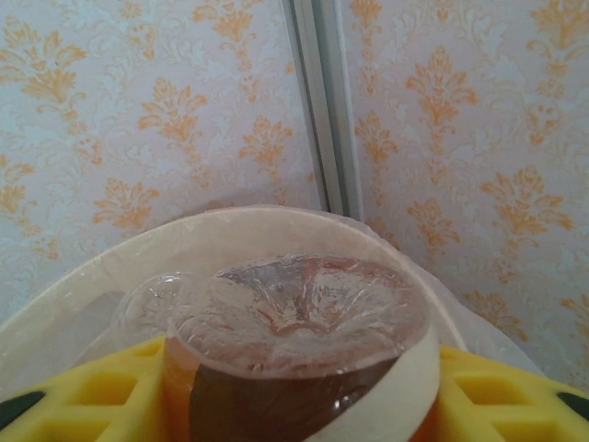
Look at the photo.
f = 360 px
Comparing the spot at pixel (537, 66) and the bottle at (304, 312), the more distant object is the spot at pixel (537, 66).
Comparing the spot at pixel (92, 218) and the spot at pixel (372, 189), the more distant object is the spot at pixel (372, 189).
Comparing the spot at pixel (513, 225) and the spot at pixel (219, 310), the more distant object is the spot at pixel (513, 225).
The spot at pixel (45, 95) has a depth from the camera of 25.3 centimetres.
